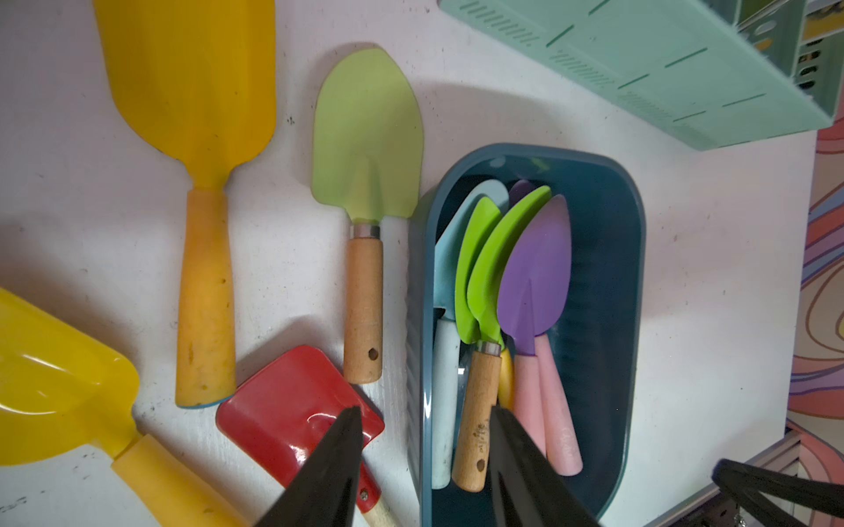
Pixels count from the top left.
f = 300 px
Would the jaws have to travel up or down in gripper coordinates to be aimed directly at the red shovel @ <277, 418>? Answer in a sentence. In the gripper's frame, the vertical direction toward the red shovel @ <277, 418> is down.
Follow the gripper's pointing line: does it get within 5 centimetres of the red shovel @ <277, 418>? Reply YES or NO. NO
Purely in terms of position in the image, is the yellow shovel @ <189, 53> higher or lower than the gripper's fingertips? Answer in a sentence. In the image, the yellow shovel @ <189, 53> appears higher than the gripper's fingertips.
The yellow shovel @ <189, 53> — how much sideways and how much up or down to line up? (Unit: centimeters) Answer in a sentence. To face the yellow shovel @ <189, 53> head-on, the hand should translate 11.6 centimetres left and 10.7 centimetres up.
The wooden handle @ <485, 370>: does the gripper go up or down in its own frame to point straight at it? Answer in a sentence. In the gripper's frame, pointing straight at the wooden handle @ <485, 370> requires the gripper to move down.
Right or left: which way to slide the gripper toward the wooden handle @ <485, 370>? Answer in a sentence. To grasp the wooden handle @ <485, 370>, the jaws have to slide right.
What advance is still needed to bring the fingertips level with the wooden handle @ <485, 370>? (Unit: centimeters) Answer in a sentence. The approach depth from the fingertips to the wooden handle @ <485, 370> is about 8.9 centimetres.
